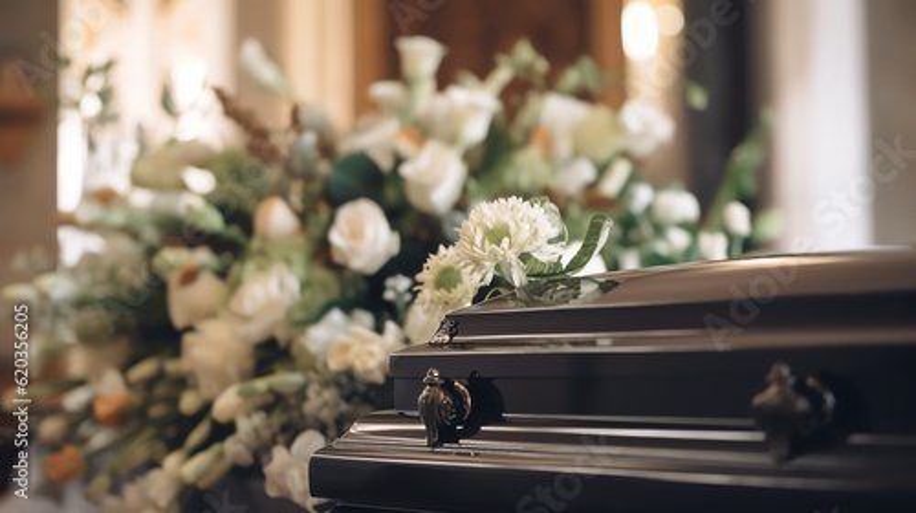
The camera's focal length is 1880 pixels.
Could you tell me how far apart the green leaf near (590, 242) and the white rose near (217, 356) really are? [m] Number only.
0.58
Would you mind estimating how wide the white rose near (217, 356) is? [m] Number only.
0.07
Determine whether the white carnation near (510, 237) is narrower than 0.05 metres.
No.
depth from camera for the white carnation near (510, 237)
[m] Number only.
1.55
